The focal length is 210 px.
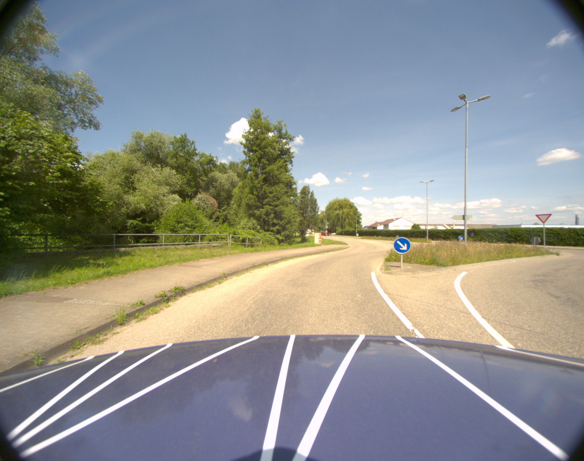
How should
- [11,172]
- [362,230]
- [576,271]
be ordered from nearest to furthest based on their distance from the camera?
1. [11,172]
2. [576,271]
3. [362,230]

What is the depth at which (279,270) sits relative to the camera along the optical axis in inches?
356

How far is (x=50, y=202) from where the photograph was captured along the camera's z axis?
6.94m

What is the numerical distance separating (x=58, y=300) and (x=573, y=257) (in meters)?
26.4

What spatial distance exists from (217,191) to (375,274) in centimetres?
3528

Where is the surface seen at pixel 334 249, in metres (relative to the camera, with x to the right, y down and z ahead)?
(4.17, 1.64, 20.60)

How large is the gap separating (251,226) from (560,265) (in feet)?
69.6

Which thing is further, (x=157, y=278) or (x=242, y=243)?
(x=242, y=243)

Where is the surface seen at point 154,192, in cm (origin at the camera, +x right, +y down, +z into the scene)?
(-1743, -511, 2580)

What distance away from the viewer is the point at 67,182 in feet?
23.3

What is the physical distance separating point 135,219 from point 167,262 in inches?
1119

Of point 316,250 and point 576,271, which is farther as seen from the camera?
point 316,250

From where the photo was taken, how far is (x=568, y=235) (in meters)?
26.2

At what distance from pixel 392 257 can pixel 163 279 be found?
9.81m

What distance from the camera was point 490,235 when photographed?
33.2 meters

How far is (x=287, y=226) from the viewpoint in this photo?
22.6m

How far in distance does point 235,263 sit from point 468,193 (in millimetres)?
15316

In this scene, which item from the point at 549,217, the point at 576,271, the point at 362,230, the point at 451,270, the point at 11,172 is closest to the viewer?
the point at 11,172

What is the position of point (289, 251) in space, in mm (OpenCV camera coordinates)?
(-306, 1508, 16159)

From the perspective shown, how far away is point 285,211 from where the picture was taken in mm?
23915

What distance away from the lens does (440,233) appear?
4022 centimetres

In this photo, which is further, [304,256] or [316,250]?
[316,250]

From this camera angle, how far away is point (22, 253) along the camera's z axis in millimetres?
5496
